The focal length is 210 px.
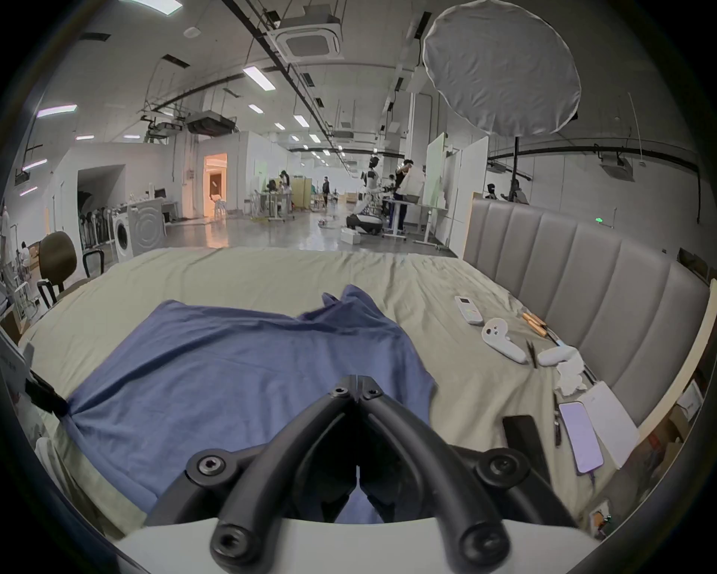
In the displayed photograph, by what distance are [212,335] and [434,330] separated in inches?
19.59

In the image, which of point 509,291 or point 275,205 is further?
point 275,205

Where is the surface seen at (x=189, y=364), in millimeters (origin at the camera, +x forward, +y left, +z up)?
(290, 309, -142)

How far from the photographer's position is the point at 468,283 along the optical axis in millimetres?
763

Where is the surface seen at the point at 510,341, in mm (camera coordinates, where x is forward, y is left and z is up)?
(392, -344, -123)

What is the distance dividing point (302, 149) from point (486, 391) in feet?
26.041

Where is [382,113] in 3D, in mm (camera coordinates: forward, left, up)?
(5638, -816, 5964)

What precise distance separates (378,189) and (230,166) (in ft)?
17.933

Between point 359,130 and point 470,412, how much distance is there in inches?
322.07

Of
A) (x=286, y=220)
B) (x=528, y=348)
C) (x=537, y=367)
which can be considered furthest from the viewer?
(x=286, y=220)

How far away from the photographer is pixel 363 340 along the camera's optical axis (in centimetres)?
42.4

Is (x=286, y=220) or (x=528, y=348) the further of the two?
(x=286, y=220)

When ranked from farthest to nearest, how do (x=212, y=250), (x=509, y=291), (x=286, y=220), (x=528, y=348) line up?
(x=286, y=220)
(x=212, y=250)
(x=509, y=291)
(x=528, y=348)

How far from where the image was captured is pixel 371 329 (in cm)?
44.4

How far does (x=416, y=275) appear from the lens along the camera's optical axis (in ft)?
2.607

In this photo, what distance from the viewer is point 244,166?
553.5cm

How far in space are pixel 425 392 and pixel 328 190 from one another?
23.116 ft

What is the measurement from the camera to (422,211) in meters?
4.938

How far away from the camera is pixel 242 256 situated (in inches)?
34.07

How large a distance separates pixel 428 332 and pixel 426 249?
3.248 meters

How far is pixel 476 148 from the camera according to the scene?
219.7cm

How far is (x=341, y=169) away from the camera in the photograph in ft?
21.058

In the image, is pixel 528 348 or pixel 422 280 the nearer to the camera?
pixel 528 348
